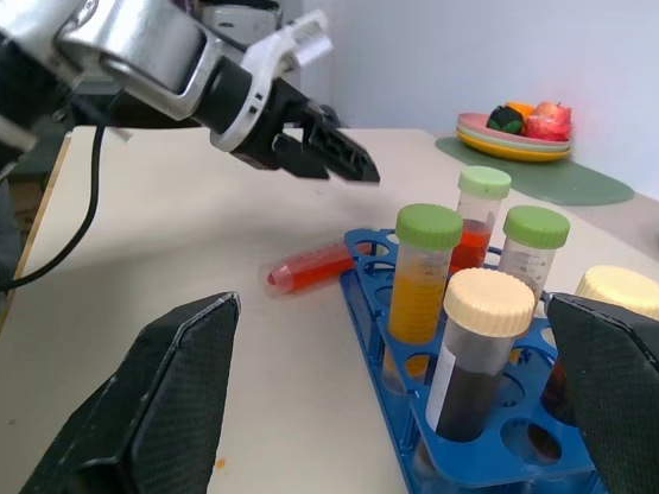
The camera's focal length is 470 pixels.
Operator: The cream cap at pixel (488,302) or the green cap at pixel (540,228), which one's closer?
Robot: In the depth comparison of the green cap at pixel (540,228) and the cream cap at pixel (488,302), the closer one is the cream cap.
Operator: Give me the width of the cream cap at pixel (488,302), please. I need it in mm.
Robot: To grasp the cream cap at pixel (488,302), the gripper must open about 32 mm.
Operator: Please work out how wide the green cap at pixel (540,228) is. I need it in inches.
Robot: The green cap at pixel (540,228) is roughly 1.3 in across.
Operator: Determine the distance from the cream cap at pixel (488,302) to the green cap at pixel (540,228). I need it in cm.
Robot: Taking depth into account, the cream cap at pixel (488,302) and the green cap at pixel (540,228) are 9.5 cm apart.
